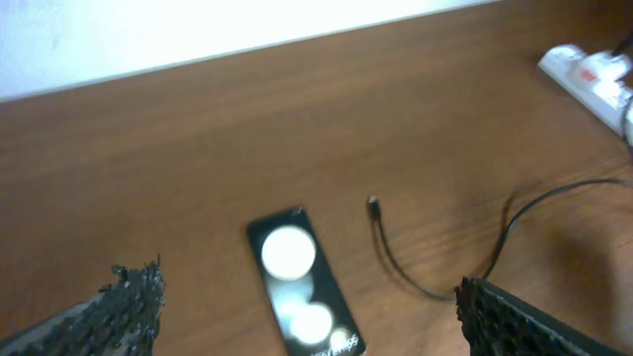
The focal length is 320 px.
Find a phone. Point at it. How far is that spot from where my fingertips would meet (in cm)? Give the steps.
Where the fingertips would meet: pixel (313, 292), depth ≈ 9.5 cm
Phone: pixel (319, 331), depth ≈ 30.3 cm
Forward = object depth - fingertip depth = 30.3 - 9.5 = 20.8 cm
Right of the fingertips ≈ 0.4 cm
Down from the fingertips ≈ 11.1 cm
Straight-line distance = √(forward² + right² + down²) = √(20.8² + 0.4² + 11.1²) = 23.6 cm
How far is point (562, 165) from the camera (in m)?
0.442
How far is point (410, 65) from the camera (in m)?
0.538
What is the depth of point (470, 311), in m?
0.094
